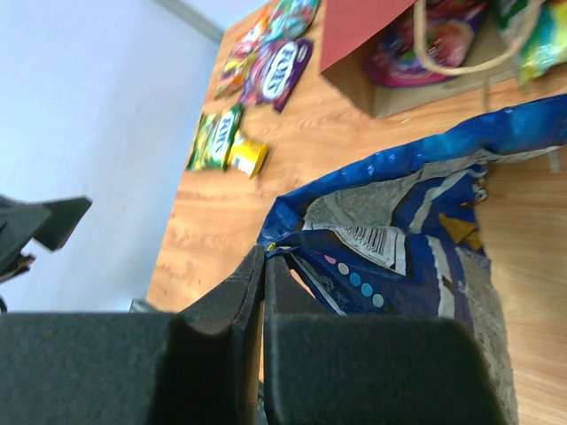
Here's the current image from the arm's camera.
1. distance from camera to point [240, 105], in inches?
26.8 in, roughly.
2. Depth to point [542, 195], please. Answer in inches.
Point [542, 195] sits about 11.1 in away.
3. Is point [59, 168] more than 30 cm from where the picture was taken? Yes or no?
yes
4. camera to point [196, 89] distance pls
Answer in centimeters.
Maybe 90.6 cm.
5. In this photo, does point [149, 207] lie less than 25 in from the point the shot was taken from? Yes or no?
no
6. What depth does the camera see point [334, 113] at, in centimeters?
About 49.7 cm from the camera.
